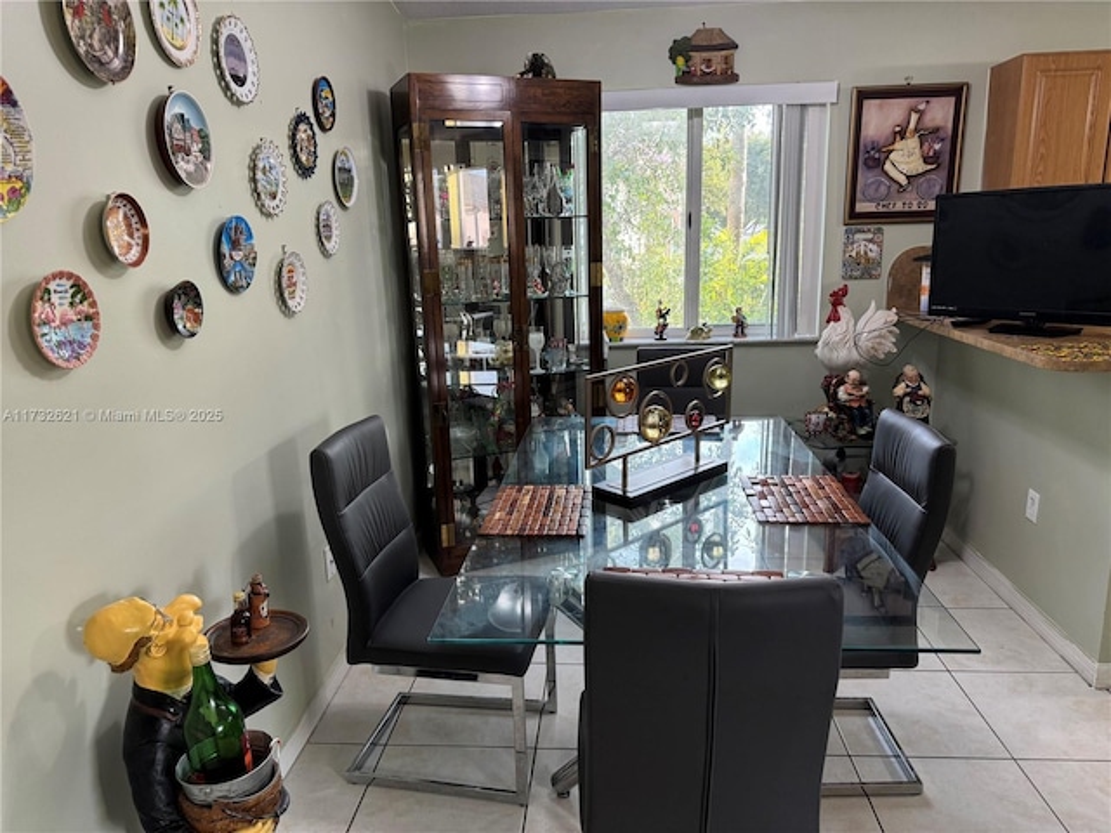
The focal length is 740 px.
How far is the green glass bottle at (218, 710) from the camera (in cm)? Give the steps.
Endpoints: (201, 635), (226, 780)
Actual size: about 26.7 cm
Apparent size = sqrt((226 - 201)^2 + (780 - 635)^2) = 147 px
Distance = focal length * actual size / apparent size = 740 * 26.7 / 147 = 134.4 cm
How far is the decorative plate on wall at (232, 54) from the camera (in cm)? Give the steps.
Endpoints: (227, 14), (245, 105)
Actual size: about 22.2 cm
Apparent size = sqrt((245 - 227)^2 + (105 - 14)^2) = 93 px
Distance = focal length * actual size / apparent size = 740 * 22.2 / 93 = 176.6 cm
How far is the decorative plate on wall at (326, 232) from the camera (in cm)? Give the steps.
Endpoints: (324, 201), (331, 257)
Actual size: about 18.1 cm
Apparent size = sqrt((331 - 324)^2 + (257 - 201)^2) = 56 px
Distance = focal length * actual size / apparent size = 740 * 18.1 / 56 = 239.2 cm
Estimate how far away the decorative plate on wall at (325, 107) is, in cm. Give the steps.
Endpoints: (321, 76), (327, 132)
Actual size: about 17.9 cm
Apparent size = sqrt((327 - 321)^2 + (132 - 76)^2) = 56 px
Distance = focal length * actual size / apparent size = 740 * 17.9 / 56 = 236.5 cm
